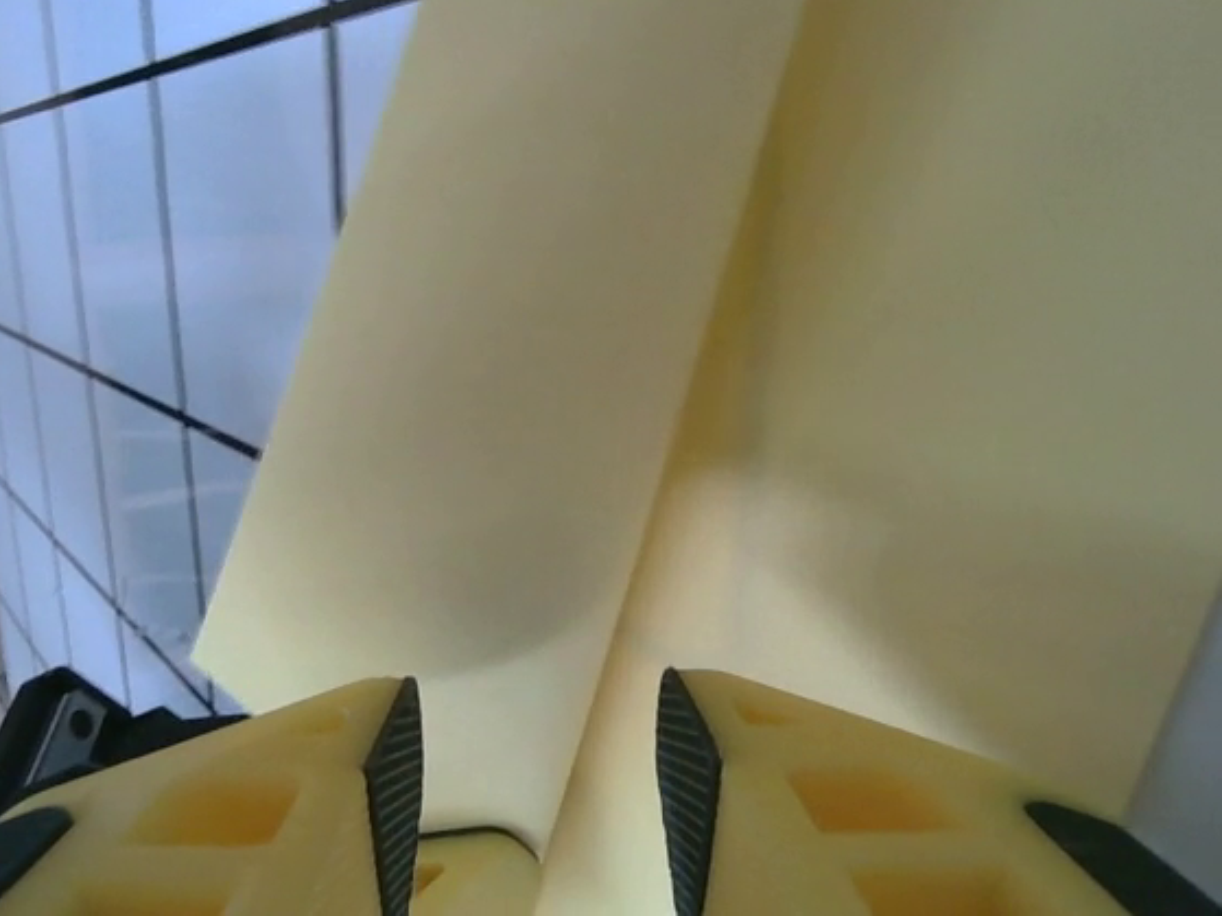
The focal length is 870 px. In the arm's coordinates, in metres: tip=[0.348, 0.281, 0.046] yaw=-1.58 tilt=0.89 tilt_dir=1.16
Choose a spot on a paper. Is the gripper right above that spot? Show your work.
Paper: pixel (545, 304)
Where the gripper would land: (736, 628)
Gap right in the image ~ -0.011 m
Gap up in the image ~ 0.044 m
Image right, in the arm's axes = (cos(yaw), sin(yaw)) = (cos(-1.58), sin(-1.58)) = (-0.009, -1.000)
Image up, in the arm's axes = (-sin(yaw), cos(yaw)) = (1.000, -0.009)
Move = gap right * image right + gap up * image up = -0.011 * (-0.009, -1.000) + 0.044 * (1.000, -0.009) = (0.044, 0.011) m
Target = tip + move = (0.348, 0.281) + (0.044, 0.011) = (0.392, 0.292) m
Length of the move = sqrt(0.044**2 + 0.011**2) = 0.045 m
Lined up (within 0.02 m)? 0.045 >= 0.02, so no
